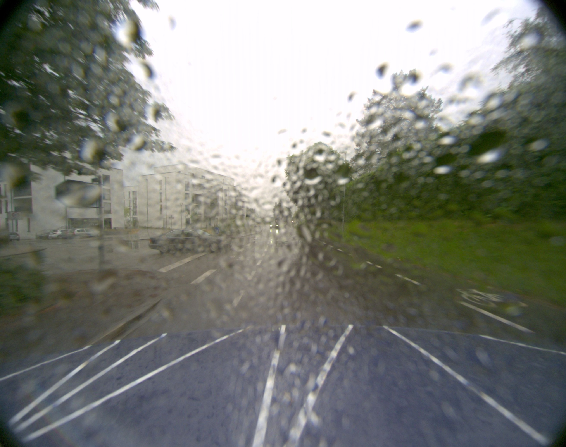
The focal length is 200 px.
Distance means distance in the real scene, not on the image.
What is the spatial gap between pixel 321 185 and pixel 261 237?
13.6 meters

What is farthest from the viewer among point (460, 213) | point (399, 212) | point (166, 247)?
point (399, 212)

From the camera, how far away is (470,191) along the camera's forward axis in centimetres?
935

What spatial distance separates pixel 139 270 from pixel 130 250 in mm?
7949

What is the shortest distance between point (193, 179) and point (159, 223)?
13670 millimetres

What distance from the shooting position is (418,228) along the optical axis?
10.7m

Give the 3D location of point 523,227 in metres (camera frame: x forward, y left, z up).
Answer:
(6.79, -8.16, -0.05)

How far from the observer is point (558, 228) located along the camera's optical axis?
5903mm

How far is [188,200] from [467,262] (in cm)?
5323

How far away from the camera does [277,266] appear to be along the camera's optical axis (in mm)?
7847

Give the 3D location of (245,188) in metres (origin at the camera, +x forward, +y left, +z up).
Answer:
(73.31, 14.22, 13.76)

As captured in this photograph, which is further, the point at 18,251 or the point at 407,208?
the point at 18,251

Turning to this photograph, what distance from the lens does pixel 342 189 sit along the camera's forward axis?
23228 millimetres

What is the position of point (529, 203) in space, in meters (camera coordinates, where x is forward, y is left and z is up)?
(6.06, -7.50, 0.69)

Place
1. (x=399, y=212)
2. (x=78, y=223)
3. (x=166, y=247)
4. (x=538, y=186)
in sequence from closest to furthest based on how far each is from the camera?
(x=538, y=186), (x=166, y=247), (x=399, y=212), (x=78, y=223)

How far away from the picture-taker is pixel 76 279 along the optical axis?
6.63 metres

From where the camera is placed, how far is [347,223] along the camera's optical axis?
2264 cm

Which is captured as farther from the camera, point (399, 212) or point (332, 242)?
point (332, 242)

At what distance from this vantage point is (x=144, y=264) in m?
9.05

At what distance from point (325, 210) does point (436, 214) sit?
18.5m

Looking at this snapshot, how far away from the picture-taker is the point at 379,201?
15460 mm

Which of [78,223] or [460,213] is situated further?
[78,223]

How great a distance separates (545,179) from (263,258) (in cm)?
1019
